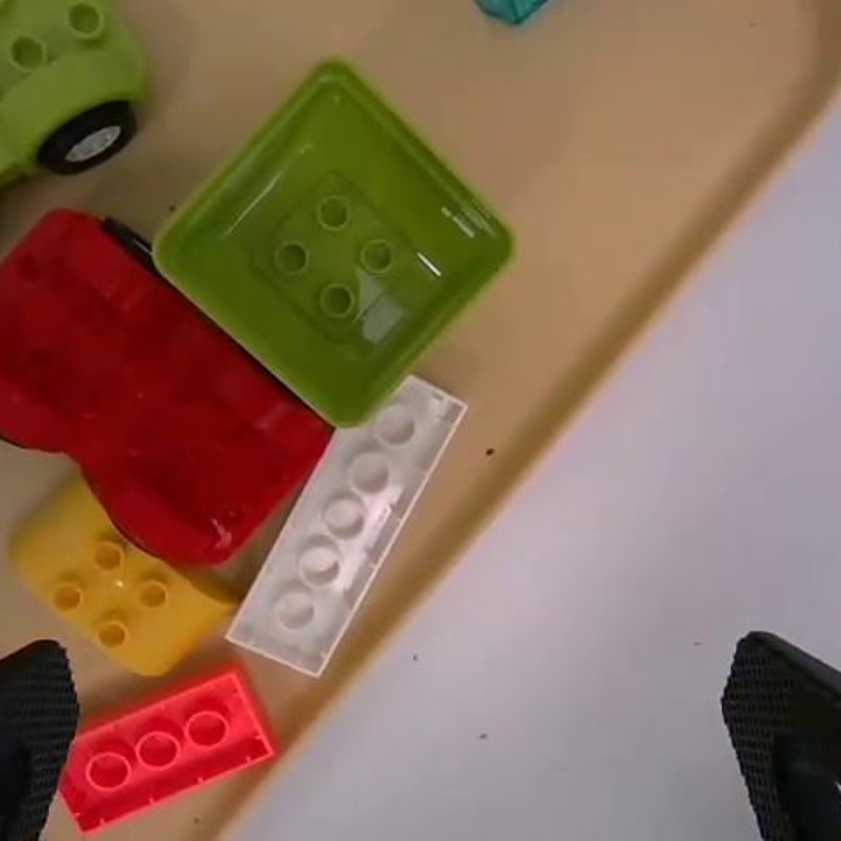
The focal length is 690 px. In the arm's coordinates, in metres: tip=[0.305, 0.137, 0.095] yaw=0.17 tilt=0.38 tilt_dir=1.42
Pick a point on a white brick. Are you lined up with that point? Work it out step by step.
White brick: at (346, 526)
Spot straight below the gripper: (357, 505)
Error right in the picture ~ -0.003 m
Error up in the picture ~ -0.007 m
Picture right, in the arm's axes = (cos(yaw), sin(yaw)) = (cos(0.17), sin(0.17)) = (0.986, 0.169)
Picture up, in the arm's axes = (-sin(yaw), cos(yaw)) = (-0.169, 0.986)
Move = error right * picture right + error up * picture up = -0.003 * (0.986, 0.169) + (-0.007) * (-0.169, 0.986) = (-0.002, -0.007) m
Goal = tip + move = (0.305, 0.137) + (-0.002, -0.007) = (0.303, 0.130) m
Length of the move = sqrt((-0.002)**2 + (-0.007)**2) = 0.007 m
Lined up (within 0.02 m)? 0.007 < 0.02, so yes
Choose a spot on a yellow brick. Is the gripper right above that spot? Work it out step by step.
Yellow brick: at (114, 586)
Spot straight below the gripper: (357, 505)
Error right in the picture ~ -0.069 m
Error up in the picture ~ -0.020 m
Picture right, in the arm's axes = (cos(yaw), sin(yaw)) = (cos(0.17), sin(0.17)) = (0.986, 0.169)
Picture up, in the arm's axes = (-sin(yaw), cos(yaw)) = (-0.169, 0.986)
Move = error right * picture right + error up * picture up = -0.069 * (0.986, 0.169) + (-0.020) * (-0.169, 0.986) = (-0.065, -0.031) m
Goal = tip + move = (0.305, 0.137) + (-0.065, -0.031) = (0.240, 0.106) m
Length of the move = sqrt((-0.065)**2 + (-0.031)**2) = 0.072 m
Lined up (within 0.02 m)? 0.072 >= 0.02, so no
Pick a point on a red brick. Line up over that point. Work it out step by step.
Red brick: at (169, 747)
Spot straight below the gripper: (357, 505)
Error right in the picture ~ -0.060 m
Error up in the picture ~ -0.077 m
Picture right, in the arm's axes = (cos(yaw), sin(yaw)) = (cos(0.17), sin(0.17)) = (0.986, 0.169)
Picture up, in the arm's axes = (-sin(yaw), cos(yaw)) = (-0.169, 0.986)
Move = error right * picture right + error up * picture up = -0.060 * (0.986, 0.169) + (-0.077) * (-0.169, 0.986) = (-0.046, -0.086) m
Goal = tip + move = (0.305, 0.137) + (-0.046, -0.086) = (0.259, 0.051) m
Length of the move = sqrt((-0.046)**2 + (-0.086)**2) = 0.098 m
Lined up already (within 0.02 m)? 0.098 >= 0.02, so no
